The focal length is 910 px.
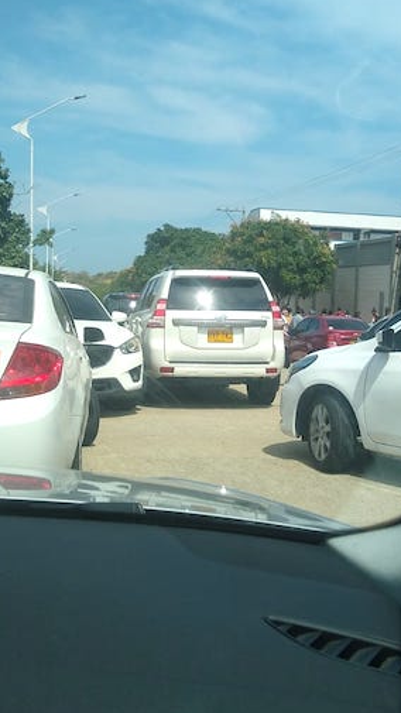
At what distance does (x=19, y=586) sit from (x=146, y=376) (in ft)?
32.0

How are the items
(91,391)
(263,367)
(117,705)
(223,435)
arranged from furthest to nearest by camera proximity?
(263,367) > (223,435) > (91,391) > (117,705)

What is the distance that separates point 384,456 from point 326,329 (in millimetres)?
14531

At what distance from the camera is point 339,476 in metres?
6.97

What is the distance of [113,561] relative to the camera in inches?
94.5

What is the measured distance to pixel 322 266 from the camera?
4532 cm

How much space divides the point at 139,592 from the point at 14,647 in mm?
369

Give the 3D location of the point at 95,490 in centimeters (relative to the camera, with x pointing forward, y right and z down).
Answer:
(308, -35, 45)

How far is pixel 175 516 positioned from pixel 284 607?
0.64m

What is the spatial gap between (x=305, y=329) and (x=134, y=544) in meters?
20.2

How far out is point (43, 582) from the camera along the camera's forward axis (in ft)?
7.31

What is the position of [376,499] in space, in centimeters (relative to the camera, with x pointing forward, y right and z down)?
(525, 101, 82)

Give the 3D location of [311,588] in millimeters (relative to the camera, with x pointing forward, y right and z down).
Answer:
(2347, 283, 590)

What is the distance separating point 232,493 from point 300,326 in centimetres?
1985

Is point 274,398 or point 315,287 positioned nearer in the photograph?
point 274,398

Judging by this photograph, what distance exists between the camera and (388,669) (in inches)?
77.0

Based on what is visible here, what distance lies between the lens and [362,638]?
6.81 feet

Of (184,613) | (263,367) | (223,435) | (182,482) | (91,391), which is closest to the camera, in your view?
(184,613)

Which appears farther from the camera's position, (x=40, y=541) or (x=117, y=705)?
(x=40, y=541)

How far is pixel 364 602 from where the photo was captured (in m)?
2.28

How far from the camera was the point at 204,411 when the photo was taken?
11.2m

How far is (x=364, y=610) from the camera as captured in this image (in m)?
2.23
